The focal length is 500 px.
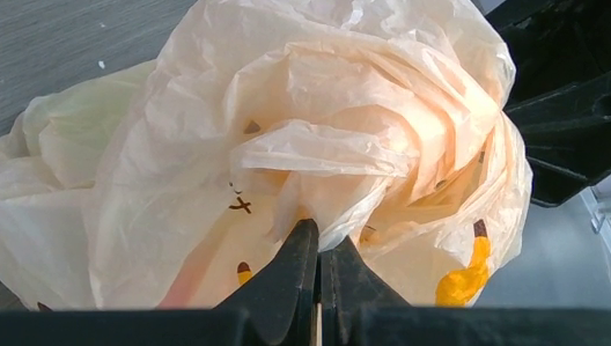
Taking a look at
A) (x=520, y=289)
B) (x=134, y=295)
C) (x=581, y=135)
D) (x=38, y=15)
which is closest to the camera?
(x=134, y=295)

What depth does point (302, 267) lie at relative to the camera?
0.345 ft

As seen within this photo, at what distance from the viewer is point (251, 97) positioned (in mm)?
152

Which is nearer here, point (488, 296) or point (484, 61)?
point (484, 61)

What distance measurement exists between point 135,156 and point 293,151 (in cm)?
6.3

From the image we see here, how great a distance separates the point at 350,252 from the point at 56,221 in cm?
20.0

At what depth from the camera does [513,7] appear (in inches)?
8.25

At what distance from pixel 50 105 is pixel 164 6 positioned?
0.131 meters

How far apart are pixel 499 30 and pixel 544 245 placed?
0.504 metres

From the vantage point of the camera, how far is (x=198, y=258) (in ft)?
0.552

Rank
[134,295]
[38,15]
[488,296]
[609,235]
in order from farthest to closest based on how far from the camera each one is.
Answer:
1. [609,235]
2. [488,296]
3. [38,15]
4. [134,295]

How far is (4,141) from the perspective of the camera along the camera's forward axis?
0.292m

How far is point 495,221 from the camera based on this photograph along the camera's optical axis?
0.505 ft

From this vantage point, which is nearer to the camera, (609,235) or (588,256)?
(588,256)

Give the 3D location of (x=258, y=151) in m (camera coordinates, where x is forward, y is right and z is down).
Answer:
(0.134, -0.012, -0.006)

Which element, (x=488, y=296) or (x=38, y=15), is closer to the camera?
(x=38, y=15)

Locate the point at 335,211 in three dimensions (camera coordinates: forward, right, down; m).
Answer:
(0.132, 0.008, 0.010)

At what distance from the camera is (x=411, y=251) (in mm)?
149

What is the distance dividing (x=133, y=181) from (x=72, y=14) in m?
0.225

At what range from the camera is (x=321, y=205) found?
134 millimetres

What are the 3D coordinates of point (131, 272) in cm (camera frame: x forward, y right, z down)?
(18.0, -6.2, 3.5)

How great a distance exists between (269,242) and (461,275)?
0.193 ft

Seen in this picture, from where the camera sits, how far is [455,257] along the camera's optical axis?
0.149 meters
